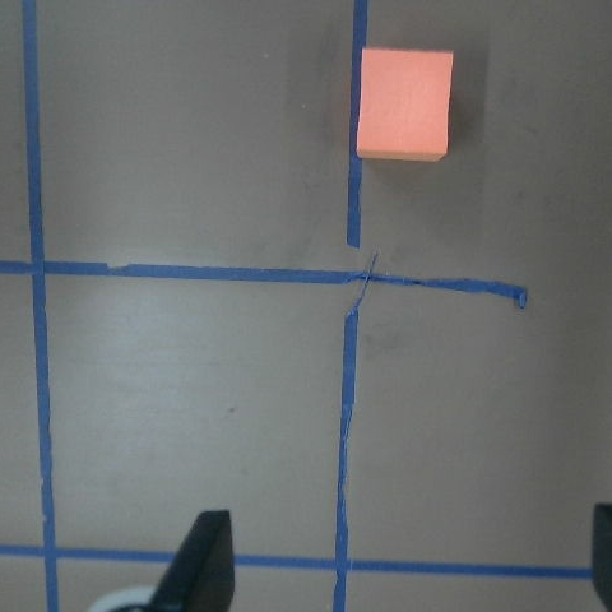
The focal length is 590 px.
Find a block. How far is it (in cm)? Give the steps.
Pixel: (406, 82)
Endpoints: (360, 101), (448, 107)
Span in pixels = √((448 - 360)² + (107 - 101)²) = 88 px
Actual span ≈ 5.7 cm
Depth = focal length × actual span / span in pixels = 590 × 5.7 / 88 = 38.2 cm
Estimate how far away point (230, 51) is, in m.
0.433
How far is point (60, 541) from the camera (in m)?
0.497
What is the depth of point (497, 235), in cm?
45.3
